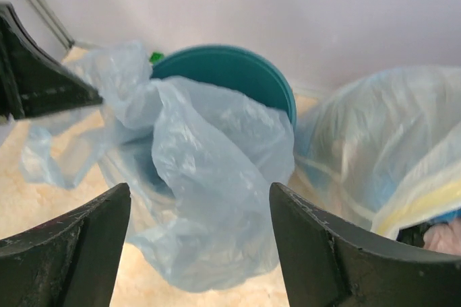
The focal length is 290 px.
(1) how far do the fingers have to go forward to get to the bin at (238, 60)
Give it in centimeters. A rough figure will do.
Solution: 31cm.
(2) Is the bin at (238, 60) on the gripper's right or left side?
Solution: Right.
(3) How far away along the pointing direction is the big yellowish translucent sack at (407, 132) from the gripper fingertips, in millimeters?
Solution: 114mm.
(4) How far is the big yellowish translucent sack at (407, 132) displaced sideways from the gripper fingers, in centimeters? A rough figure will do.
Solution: 20cm right.
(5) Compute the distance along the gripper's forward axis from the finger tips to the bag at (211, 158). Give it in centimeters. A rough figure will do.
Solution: 6cm.
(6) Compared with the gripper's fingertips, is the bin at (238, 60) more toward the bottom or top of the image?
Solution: Top.
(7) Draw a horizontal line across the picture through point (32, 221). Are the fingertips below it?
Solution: No.
